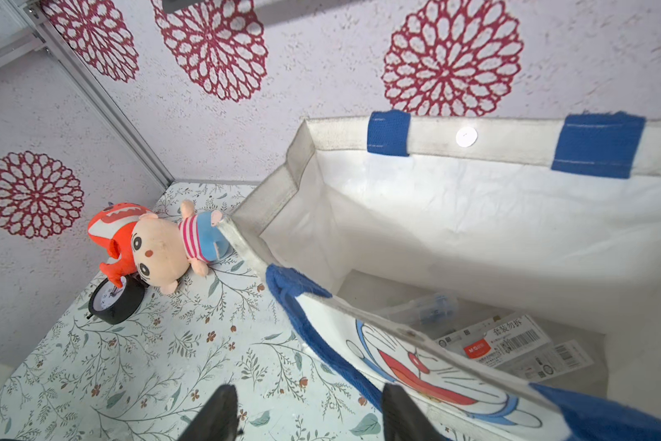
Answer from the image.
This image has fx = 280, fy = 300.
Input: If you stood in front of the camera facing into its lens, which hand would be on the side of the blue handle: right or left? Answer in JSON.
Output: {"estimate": "left"}
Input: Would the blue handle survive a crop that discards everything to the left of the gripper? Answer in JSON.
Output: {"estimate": "yes"}
